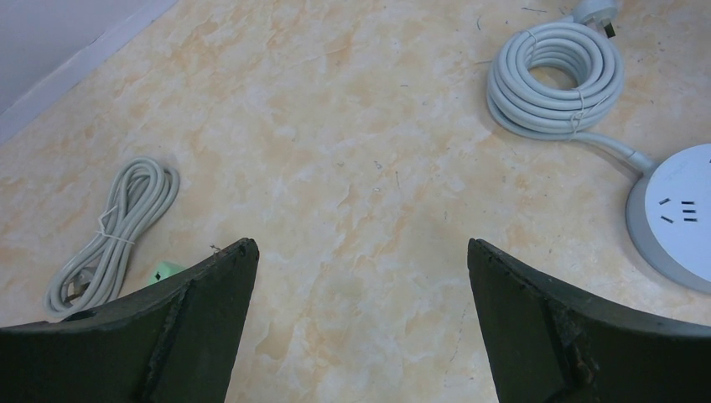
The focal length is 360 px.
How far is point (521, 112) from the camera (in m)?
0.30
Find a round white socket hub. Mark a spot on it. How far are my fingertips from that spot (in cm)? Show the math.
Where the fingertips would meet: at (361, 248), depth ~ 14.9 cm
Round white socket hub: at (670, 196), depth ~ 26.1 cm
Forward = object depth - fingertip depth = 26.1 - 14.9 = 11.2 cm
Right of the fingertips ~ 22.5 cm
Down from the fingertips ~ -2.3 cm
Distance = sqrt(forward**2 + right**2 + down**2) = sqrt(11.2**2 + 22.5**2 + (-2.3)**2) = 25.2 cm
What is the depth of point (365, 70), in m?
0.39
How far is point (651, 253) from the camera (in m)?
0.27
